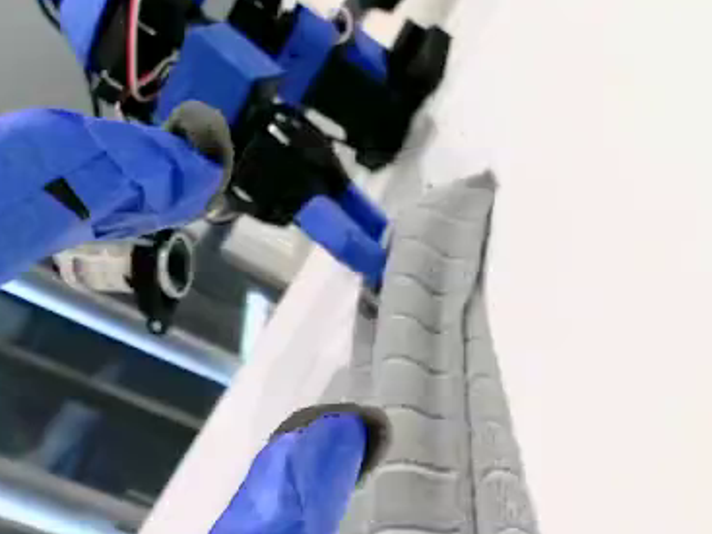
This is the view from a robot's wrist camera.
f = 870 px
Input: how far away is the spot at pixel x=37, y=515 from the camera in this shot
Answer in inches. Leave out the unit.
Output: 51.6
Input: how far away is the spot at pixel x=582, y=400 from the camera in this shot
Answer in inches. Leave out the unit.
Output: 9.5
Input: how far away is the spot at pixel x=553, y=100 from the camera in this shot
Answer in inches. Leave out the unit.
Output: 14.1
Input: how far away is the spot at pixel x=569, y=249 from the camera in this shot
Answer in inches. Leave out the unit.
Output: 11.3
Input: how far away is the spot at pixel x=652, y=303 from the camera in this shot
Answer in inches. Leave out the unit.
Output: 9.2
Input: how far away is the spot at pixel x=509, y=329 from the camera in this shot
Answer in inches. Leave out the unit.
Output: 11.8
